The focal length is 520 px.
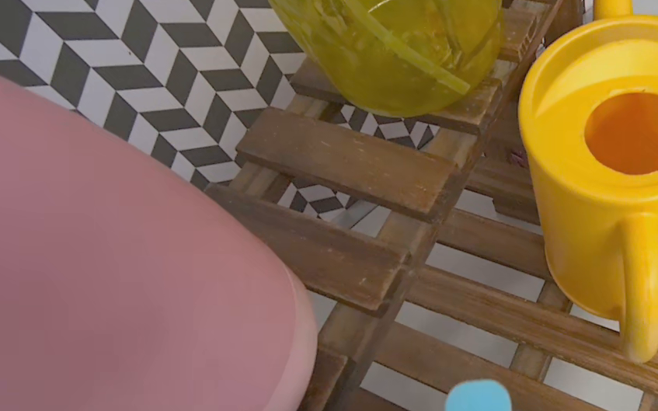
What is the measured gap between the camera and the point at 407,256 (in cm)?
20.2

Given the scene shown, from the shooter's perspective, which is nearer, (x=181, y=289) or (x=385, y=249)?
(x=181, y=289)

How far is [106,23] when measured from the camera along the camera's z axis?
0.394 meters

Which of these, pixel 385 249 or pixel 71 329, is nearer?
pixel 71 329

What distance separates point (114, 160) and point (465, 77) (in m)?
0.134

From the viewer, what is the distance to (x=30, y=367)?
12.7 cm

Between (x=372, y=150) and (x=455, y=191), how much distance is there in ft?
0.134

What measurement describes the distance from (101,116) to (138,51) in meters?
0.049

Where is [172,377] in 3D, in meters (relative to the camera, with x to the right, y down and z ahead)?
(-0.034, 0.039, 0.142)

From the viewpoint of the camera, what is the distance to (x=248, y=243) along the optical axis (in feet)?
0.532

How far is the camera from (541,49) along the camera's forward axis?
0.238 meters

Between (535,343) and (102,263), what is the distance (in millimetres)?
221

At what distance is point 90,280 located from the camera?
12.8cm

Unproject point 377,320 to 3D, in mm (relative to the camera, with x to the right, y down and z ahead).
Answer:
(19, 41, 197)

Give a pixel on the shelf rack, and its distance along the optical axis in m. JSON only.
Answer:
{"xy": [344, 156], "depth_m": 0.237}

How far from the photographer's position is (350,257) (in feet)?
0.683

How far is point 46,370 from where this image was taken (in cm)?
12.8

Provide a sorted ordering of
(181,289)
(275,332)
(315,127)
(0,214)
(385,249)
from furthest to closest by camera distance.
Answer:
(315,127) → (385,249) → (275,332) → (181,289) → (0,214)
